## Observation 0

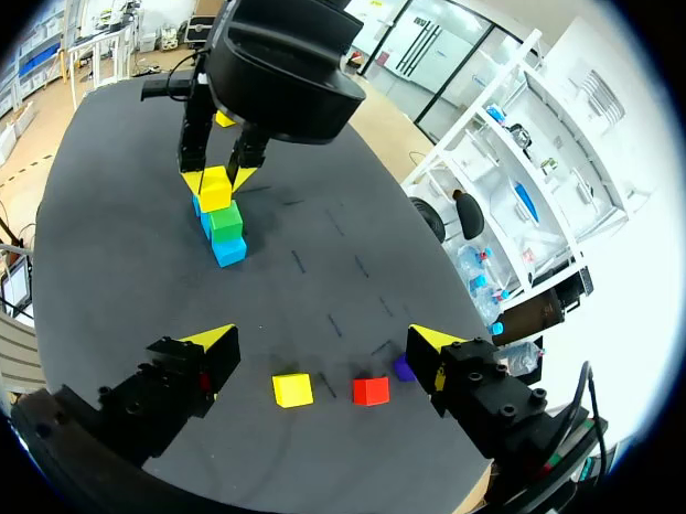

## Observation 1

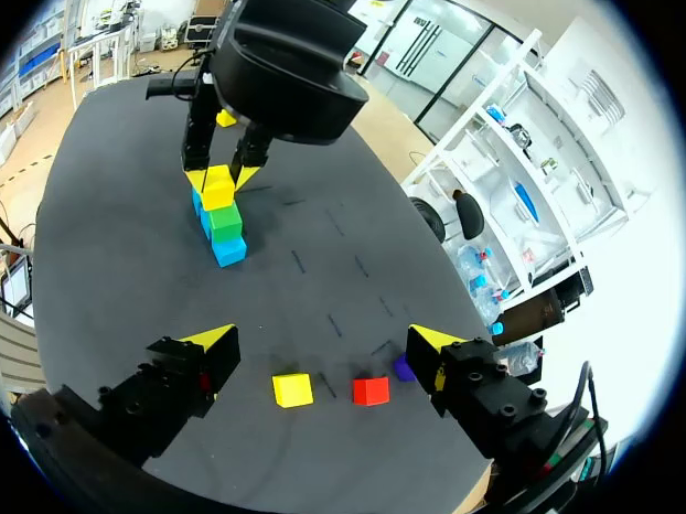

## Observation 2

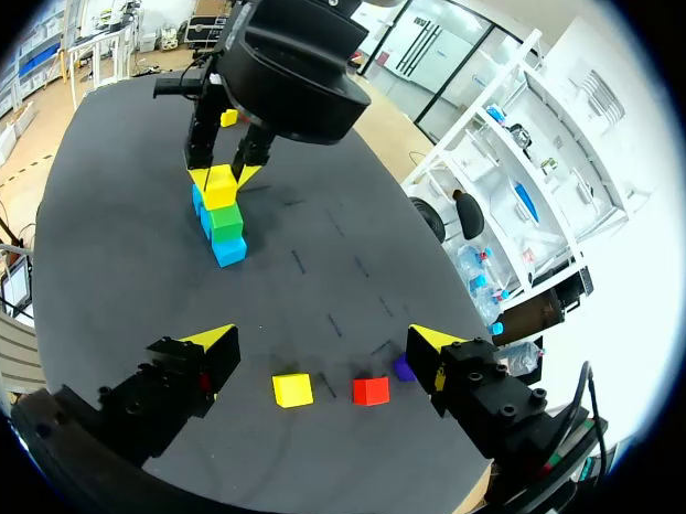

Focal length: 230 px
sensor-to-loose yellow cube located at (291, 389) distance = 185 mm
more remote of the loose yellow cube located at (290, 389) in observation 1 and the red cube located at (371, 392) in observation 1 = the red cube
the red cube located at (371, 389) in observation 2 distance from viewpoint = 219 mm
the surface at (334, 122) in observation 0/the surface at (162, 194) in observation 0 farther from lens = the surface at (162, 194) in observation 0
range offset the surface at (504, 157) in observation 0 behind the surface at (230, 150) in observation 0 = 936 mm
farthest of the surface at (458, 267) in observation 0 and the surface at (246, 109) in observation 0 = the surface at (458, 267) in observation 0
